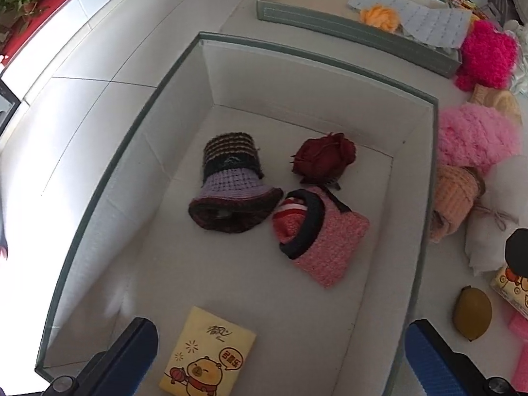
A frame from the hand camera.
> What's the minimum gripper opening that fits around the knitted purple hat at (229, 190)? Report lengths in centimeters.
6.5 cm
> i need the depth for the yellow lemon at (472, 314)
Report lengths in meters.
0.238 m
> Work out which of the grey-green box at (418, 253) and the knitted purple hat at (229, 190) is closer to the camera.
the grey-green box
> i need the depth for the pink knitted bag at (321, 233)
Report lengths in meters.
0.217 m
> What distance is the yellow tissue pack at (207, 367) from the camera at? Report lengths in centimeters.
20.1 cm
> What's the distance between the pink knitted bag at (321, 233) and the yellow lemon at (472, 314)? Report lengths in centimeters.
17.3 cm
